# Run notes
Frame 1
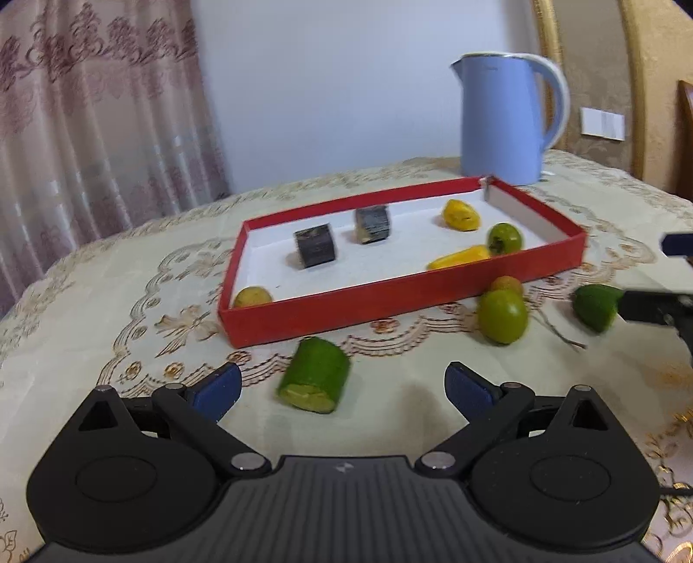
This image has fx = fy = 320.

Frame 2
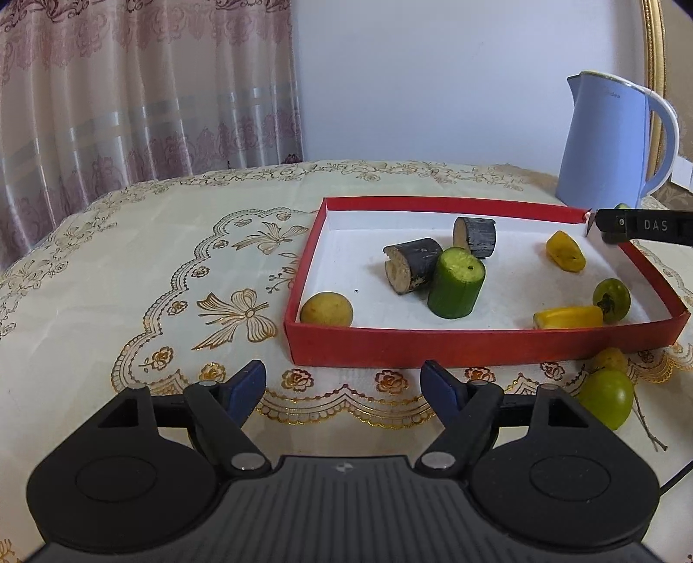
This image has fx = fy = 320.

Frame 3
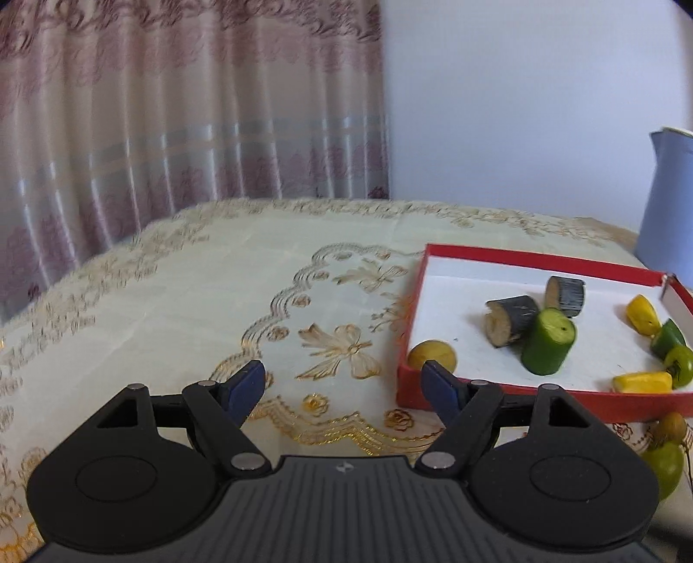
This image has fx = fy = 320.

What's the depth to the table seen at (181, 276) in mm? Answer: 364
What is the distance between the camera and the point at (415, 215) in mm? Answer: 502
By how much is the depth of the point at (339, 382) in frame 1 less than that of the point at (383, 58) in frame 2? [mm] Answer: 788
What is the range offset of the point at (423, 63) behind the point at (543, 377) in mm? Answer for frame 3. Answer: 807
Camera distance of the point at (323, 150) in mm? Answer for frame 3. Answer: 1102
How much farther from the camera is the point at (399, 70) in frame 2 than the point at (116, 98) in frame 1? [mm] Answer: 273
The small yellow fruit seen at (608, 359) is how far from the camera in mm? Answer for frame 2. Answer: 147
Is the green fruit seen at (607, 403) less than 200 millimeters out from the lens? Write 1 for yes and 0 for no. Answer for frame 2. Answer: 1
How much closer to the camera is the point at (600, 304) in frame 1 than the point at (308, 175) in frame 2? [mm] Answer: 316
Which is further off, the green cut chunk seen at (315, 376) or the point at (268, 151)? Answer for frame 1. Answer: point at (268, 151)
